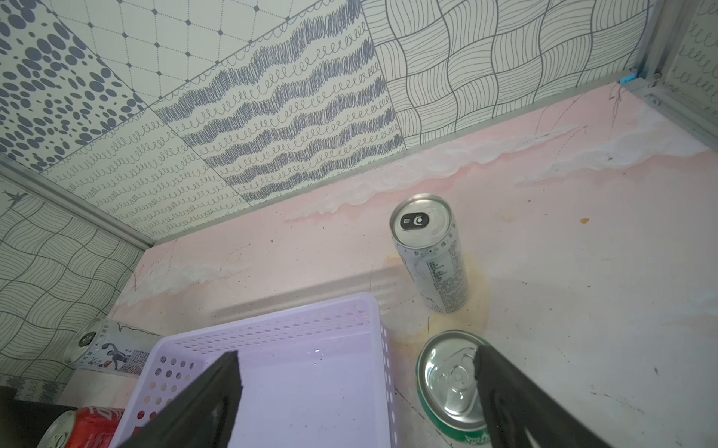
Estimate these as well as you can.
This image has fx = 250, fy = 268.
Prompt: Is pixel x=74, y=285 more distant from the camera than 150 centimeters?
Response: No

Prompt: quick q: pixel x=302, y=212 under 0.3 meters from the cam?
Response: No

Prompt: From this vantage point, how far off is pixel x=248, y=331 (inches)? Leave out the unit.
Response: 12.9

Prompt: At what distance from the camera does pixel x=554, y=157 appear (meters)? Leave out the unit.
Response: 0.363

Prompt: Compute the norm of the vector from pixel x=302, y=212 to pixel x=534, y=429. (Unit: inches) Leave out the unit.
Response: 19.6

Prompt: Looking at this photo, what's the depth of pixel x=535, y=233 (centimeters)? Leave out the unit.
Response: 31.5

